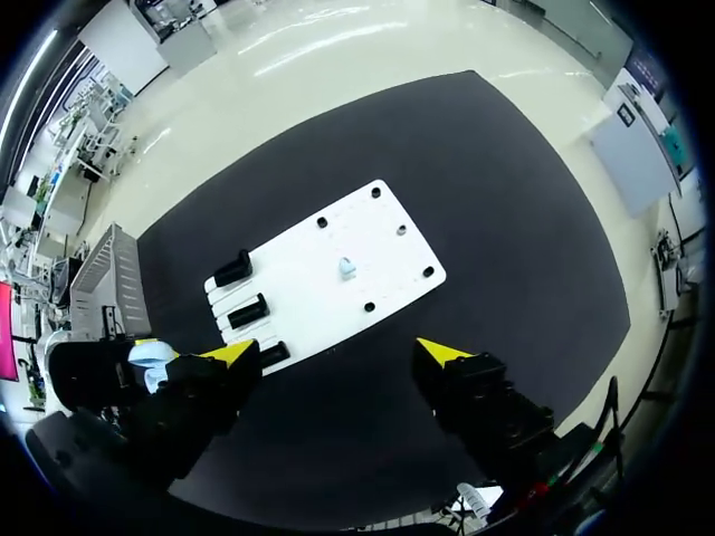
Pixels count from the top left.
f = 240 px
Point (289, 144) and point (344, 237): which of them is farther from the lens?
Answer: point (289, 144)
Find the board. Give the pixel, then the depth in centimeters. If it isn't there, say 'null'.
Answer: (385, 222), 29.1 centimeters
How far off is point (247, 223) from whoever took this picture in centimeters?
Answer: 32.6
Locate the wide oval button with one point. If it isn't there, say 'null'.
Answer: null
